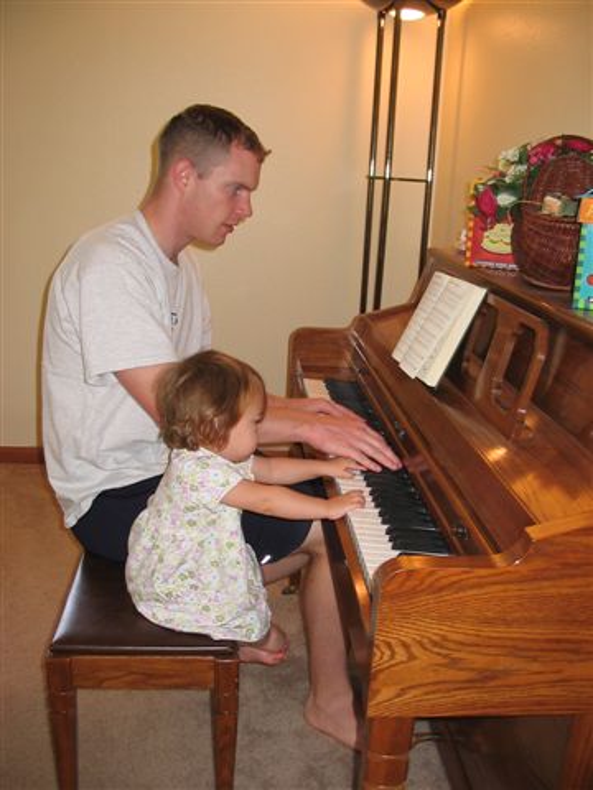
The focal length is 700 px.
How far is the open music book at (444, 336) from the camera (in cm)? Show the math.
Edges: (462, 279), (410, 378)
Physical size ≈ 26.3 cm
Size in pixels = √((462 - 410)² + (378 - 279)²) = 112 px
Depth = focal length · physical size / size in pixels = 700 · 26.3 / 112 = 164.4 cm
